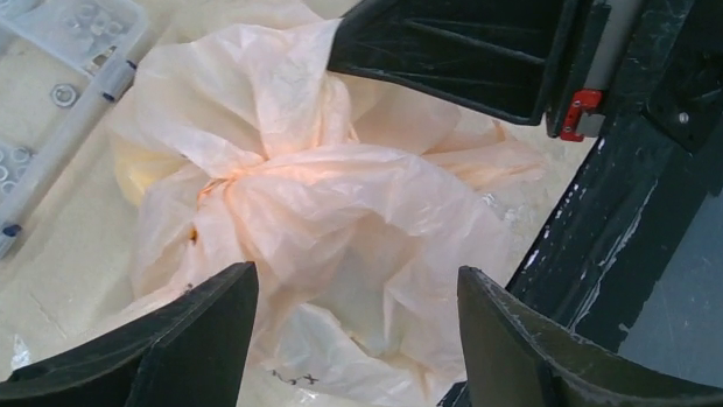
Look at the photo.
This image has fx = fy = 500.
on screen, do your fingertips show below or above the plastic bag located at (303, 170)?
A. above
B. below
B
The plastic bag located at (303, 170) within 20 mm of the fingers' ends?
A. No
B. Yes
A
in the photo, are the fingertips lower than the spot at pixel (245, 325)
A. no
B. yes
A
